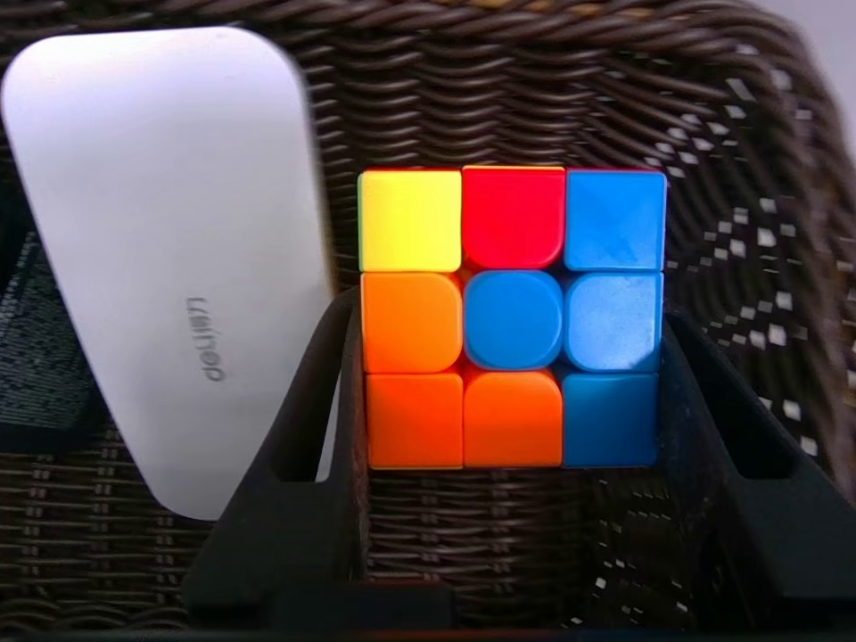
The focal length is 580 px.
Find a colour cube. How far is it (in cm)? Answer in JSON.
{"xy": [513, 252], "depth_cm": 11.0}
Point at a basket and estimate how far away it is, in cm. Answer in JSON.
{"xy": [675, 87], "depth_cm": 13.6}
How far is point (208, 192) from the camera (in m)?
0.123
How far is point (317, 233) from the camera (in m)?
0.129
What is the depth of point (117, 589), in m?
0.179
